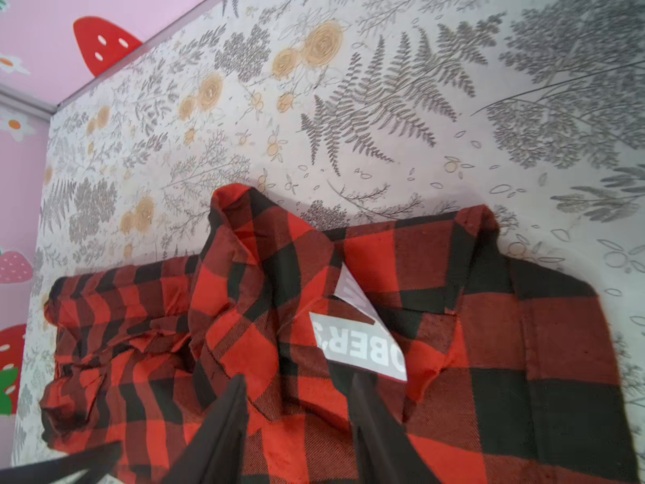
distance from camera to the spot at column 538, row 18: 7.1 in.
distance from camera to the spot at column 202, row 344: 8.8 in.
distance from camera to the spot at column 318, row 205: 9.3 in.
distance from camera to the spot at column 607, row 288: 6.3 in.
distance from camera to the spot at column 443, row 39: 8.0 in.
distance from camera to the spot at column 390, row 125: 8.5 in.
